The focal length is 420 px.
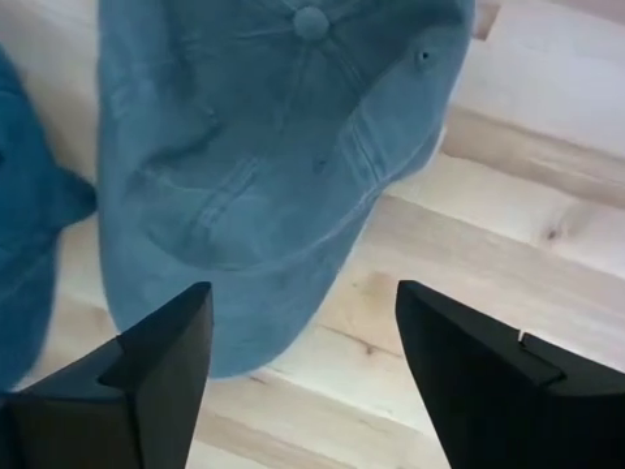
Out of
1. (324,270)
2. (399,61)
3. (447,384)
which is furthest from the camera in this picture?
(324,270)

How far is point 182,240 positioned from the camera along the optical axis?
8.22 inches

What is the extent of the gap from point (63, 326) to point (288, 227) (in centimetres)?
20.1

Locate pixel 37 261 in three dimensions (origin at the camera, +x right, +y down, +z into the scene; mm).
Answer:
(-171, 17, 249)

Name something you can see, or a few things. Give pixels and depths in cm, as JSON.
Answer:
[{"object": "hat", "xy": [277, 171], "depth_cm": 20.7}]

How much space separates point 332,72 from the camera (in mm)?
207

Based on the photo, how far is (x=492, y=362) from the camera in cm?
7.3

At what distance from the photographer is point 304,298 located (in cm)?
24.5

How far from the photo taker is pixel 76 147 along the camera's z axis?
0.251 m

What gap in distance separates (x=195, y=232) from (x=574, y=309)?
22.7 cm

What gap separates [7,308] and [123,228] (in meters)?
0.116

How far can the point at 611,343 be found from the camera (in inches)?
10.69

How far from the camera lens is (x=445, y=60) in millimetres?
187

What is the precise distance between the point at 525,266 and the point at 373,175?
125 millimetres

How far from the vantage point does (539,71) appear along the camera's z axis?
0.231m

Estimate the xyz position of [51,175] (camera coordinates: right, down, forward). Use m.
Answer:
(-0.146, -0.033, 0.225)

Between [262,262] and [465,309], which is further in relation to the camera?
[262,262]

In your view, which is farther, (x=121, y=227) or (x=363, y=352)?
(x=363, y=352)
